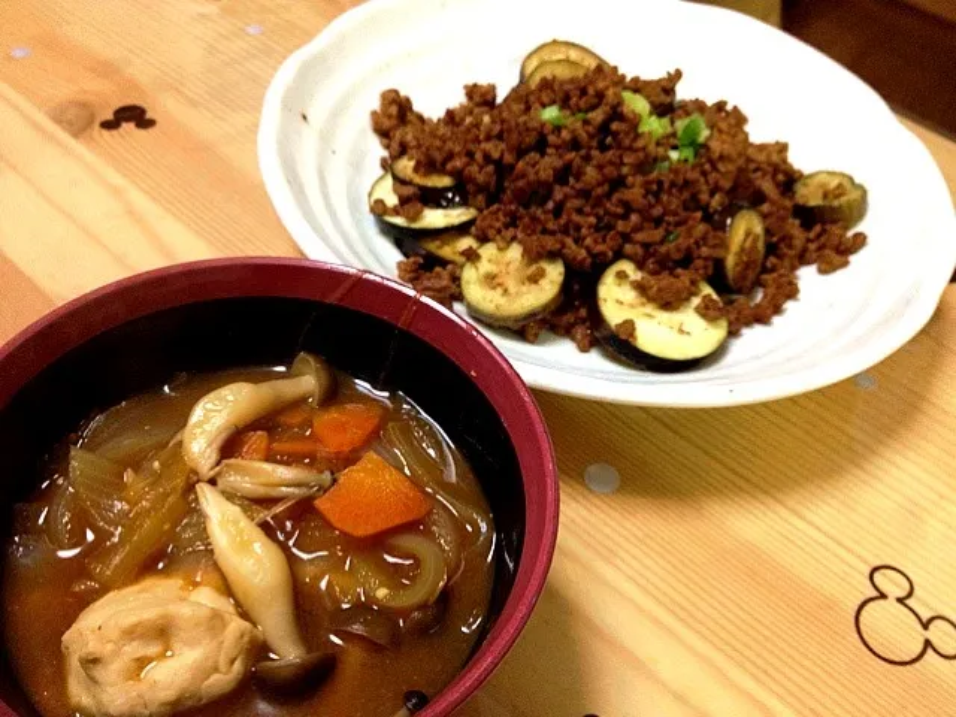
Please compute the straight-line distance between the minced meat at x=610, y=193 and the eggplant slice at x=653, y=323. Use a full sentence. -> From the minced meat at x=610, y=193 to the eggplant slice at x=653, y=323 it is 5.5 cm.
If I'm looking through this camera, how far away is the sliced onion at x=147, y=523? Use a full sentence. -> The z-distance from the camera to the sliced onion at x=147, y=523 is 30.5 cm.
I'm trying to figure out if the minced meat or the mushroom piece at x=253, y=571 is closer to the camera. Which? Use a full sentence. -> The nearer to the camera, of the minced meat and the mushroom piece at x=253, y=571, is the mushroom piece.
